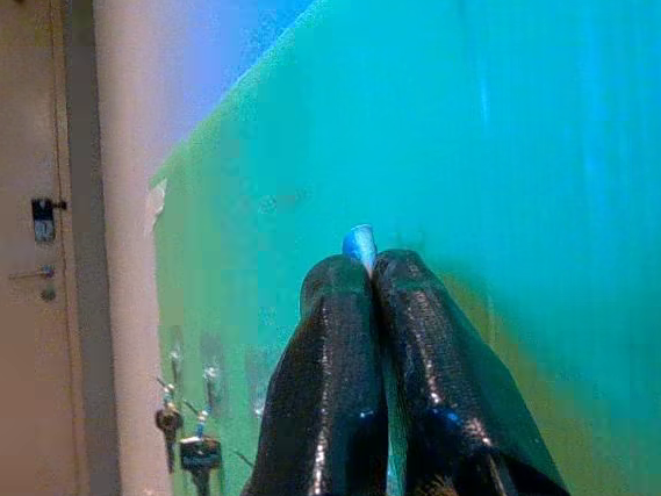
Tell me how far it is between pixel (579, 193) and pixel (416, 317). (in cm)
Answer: Around 3.6 centimeters, point to point.
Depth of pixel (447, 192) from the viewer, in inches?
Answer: It's 4.2 inches away.
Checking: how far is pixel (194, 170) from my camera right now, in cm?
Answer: 31.5 centimeters from the camera.
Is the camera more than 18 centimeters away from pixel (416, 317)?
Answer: no
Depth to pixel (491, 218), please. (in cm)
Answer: 9.6 centimeters, roughly.
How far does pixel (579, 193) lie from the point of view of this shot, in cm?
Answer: 8.0 centimeters.
